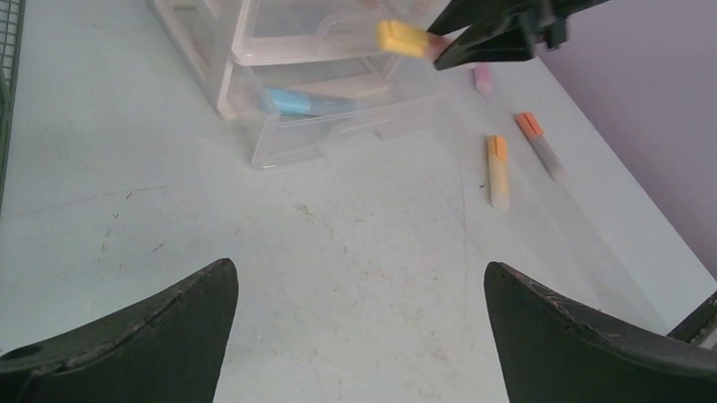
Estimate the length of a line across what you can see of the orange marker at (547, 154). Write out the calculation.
Physical size: about 11.3 cm
Opposite edges: (521, 113), (563, 178)
Size in the image = sqrt((563 - 521)^2 + (178 - 113)^2) = 77 px
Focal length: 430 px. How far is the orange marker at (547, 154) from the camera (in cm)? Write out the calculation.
Distance = focal length * physical size / size in the image = 430 * 11.3 / 77 = 63.1 cm
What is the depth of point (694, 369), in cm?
5.8
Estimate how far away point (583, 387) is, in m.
0.083
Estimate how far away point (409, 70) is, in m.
0.582
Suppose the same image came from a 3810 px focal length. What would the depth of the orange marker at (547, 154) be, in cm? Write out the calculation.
Distance = focal length * physical size / size in the image = 3810 * 11.3 / 77 = 559.1 cm
